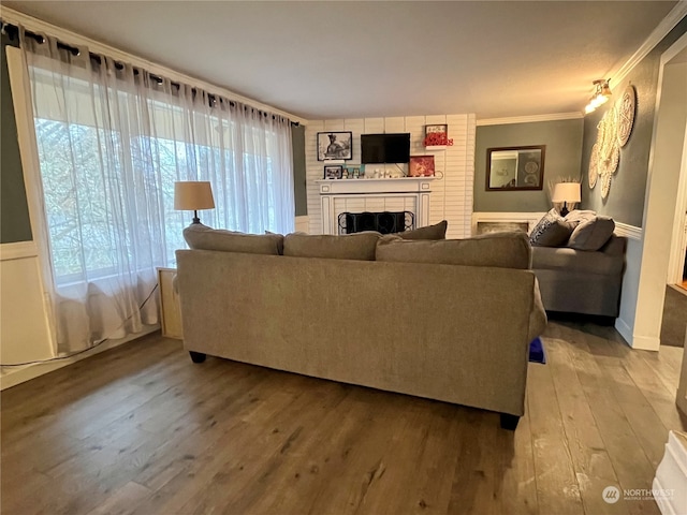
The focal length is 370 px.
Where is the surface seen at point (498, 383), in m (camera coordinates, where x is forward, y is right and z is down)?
(1.81, 0.76, 0.62)

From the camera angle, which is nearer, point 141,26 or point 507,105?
point 141,26

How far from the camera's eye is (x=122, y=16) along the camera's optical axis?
2381 mm

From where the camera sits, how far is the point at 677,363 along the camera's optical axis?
8.34 ft

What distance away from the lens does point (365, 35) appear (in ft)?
8.84

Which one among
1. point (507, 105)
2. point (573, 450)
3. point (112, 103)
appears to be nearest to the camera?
point (573, 450)

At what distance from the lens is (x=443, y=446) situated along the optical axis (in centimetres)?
171

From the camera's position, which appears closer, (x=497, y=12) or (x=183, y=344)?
(x=497, y=12)

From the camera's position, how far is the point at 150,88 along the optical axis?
10.5 ft

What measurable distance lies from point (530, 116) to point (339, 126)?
293 cm

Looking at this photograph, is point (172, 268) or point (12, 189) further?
point (172, 268)

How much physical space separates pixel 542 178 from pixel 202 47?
5169 mm

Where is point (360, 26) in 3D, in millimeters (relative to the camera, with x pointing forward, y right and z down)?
(2549, 114, -1591)

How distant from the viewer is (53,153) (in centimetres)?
250

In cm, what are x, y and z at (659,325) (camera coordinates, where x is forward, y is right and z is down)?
(276, 235, 51)

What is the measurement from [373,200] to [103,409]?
4455 millimetres

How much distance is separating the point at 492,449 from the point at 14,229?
3038 millimetres

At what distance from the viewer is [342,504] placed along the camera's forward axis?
139 cm

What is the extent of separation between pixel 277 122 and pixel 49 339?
11.7ft

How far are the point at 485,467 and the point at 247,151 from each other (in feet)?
13.0

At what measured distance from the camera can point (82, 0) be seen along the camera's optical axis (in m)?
2.19

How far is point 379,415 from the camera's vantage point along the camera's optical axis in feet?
6.46

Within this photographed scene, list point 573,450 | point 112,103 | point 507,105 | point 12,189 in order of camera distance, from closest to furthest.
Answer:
point 573,450
point 12,189
point 112,103
point 507,105
